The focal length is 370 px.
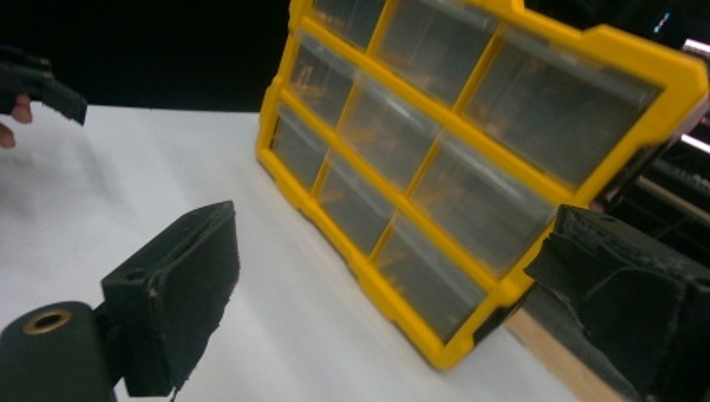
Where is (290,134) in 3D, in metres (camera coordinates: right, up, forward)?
(-0.087, 0.090, 0.501)

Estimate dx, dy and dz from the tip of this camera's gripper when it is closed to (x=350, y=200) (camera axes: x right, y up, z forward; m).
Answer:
(-0.013, 0.007, 0.317)

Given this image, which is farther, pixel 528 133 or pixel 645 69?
pixel 528 133

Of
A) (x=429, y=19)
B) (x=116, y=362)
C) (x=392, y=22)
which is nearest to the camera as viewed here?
(x=116, y=362)

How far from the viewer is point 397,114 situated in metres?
0.355

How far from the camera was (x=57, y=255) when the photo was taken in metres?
0.310

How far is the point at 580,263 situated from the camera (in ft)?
0.271

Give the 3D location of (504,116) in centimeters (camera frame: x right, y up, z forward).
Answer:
(12.2, 6.8, 29.4)

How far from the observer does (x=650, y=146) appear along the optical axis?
229 mm

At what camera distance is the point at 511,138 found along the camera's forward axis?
0.292 m

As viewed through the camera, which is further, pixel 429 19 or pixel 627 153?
pixel 429 19

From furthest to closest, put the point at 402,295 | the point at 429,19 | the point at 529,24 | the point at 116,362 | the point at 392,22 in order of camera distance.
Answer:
the point at 402,295 > the point at 392,22 > the point at 429,19 > the point at 529,24 > the point at 116,362

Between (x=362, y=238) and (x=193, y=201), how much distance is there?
20.2 cm

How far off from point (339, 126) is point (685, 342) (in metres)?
0.386

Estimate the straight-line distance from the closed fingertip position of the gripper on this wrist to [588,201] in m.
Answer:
0.208

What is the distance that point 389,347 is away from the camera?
14.33 inches

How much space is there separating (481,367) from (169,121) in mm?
534

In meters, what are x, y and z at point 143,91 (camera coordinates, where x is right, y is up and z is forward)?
(-0.388, 0.200, 0.665)

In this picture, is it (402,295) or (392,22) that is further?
(402,295)

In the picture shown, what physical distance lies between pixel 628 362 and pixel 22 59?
1.451ft

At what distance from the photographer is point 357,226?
42.8cm

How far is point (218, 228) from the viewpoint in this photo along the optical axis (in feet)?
0.264

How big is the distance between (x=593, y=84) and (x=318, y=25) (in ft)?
0.994

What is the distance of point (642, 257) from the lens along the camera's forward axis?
0.069 metres

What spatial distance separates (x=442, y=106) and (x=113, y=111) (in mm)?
461

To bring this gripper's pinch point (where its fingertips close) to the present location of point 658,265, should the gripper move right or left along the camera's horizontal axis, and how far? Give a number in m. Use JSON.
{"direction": "right", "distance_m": 0.047}

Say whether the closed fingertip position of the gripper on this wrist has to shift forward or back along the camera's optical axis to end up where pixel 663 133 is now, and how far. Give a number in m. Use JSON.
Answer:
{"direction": "forward", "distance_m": 0.106}
